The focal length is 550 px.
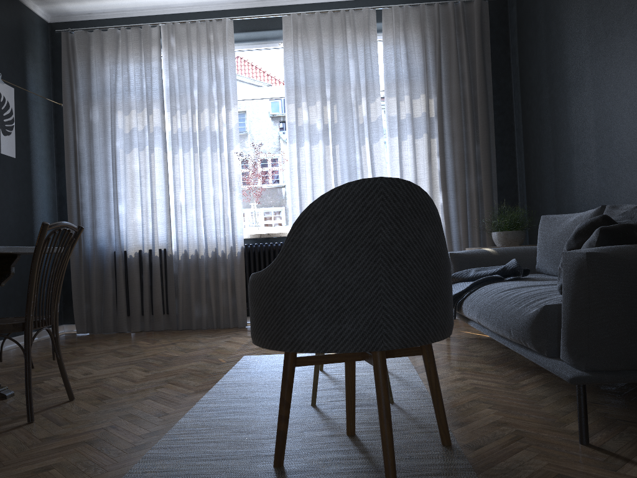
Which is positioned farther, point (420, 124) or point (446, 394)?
point (420, 124)

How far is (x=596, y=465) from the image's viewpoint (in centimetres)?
152

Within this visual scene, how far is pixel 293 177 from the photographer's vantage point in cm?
492

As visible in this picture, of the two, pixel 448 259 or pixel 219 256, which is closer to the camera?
pixel 448 259

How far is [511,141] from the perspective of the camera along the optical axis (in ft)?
16.4

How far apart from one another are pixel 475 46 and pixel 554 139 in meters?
1.28

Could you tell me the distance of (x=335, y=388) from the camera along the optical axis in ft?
8.26

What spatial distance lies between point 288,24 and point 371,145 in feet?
4.34

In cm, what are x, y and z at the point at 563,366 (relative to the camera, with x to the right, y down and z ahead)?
(78, 38, 176)

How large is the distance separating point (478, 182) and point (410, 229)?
3.57 metres

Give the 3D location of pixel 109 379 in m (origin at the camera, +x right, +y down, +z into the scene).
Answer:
(-1.13, 0.71, 2.99)

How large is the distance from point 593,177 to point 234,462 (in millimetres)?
2910

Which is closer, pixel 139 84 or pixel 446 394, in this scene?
pixel 446 394

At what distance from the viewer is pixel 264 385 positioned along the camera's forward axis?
2.65 metres

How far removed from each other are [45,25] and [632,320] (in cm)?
550

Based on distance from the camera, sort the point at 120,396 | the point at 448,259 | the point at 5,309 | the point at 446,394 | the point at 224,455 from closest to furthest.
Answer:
1. the point at 448,259
2. the point at 224,455
3. the point at 446,394
4. the point at 120,396
5. the point at 5,309

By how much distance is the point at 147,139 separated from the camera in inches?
199

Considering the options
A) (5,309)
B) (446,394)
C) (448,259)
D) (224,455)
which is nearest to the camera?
(448,259)

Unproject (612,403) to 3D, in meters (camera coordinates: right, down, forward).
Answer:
(1.11, 0.59, 2.09)

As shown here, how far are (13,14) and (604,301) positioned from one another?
5.08m

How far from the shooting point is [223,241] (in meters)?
4.95

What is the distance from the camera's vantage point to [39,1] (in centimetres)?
492

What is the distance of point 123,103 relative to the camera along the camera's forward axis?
5017 mm
